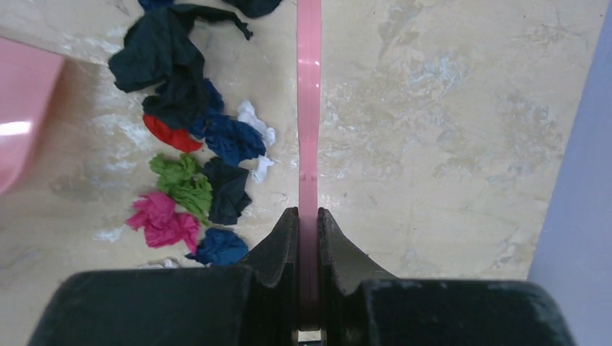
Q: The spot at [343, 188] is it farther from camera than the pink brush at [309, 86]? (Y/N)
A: Y
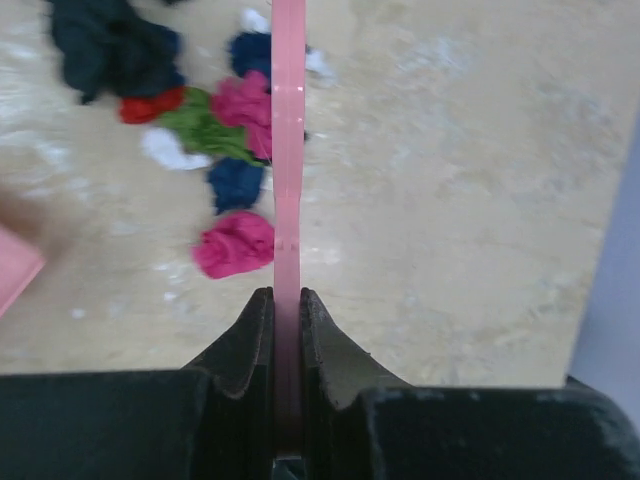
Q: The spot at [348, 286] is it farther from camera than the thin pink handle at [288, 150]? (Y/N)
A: Y
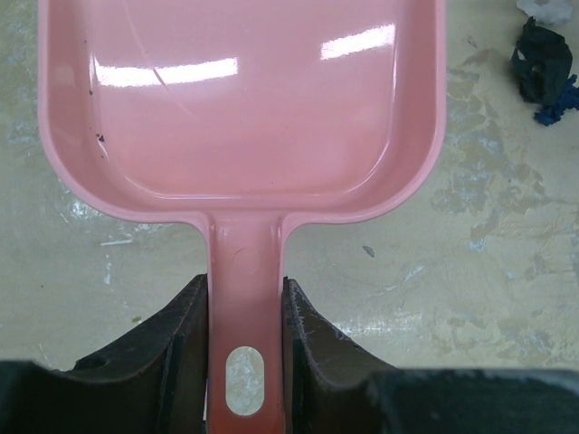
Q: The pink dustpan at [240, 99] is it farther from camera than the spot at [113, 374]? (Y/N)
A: Y
